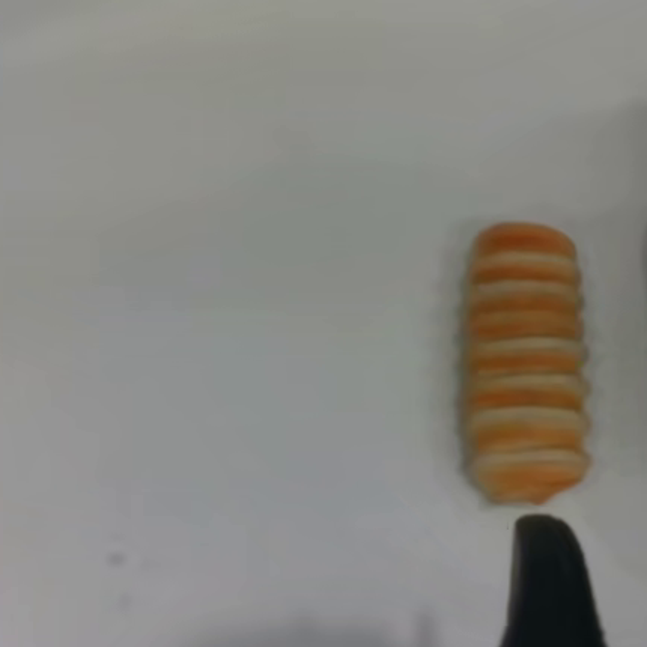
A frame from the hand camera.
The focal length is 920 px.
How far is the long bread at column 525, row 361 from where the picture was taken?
roughly 17.9 inches
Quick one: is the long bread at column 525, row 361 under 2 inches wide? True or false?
false
